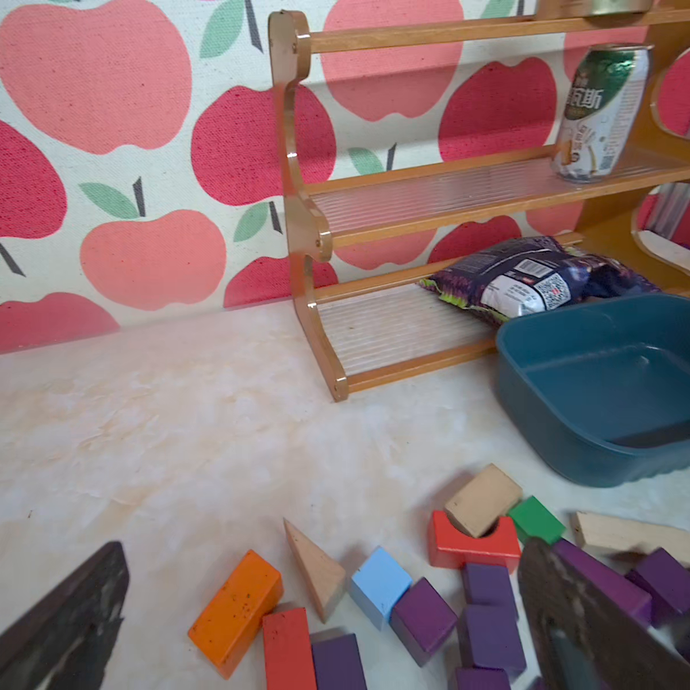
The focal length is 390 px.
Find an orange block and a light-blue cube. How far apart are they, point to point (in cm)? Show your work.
Orange block: at (236, 613), depth ≈ 24.6 cm
Light-blue cube: at (381, 585), depth ≈ 25.3 cm
Gap in the image plane ≈ 9.4 cm
Depth gap = 25.3 - 24.6 = 0.7 cm
Straight-line distance = √(gap in the image plane² + depth gap²) = √(9.4² + 0.7²) = 9.4 cm
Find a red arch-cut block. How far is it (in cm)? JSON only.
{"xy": [444, 543], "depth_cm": 27.3}
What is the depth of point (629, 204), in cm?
52.5
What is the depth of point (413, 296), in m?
0.555
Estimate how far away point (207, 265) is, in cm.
54.9
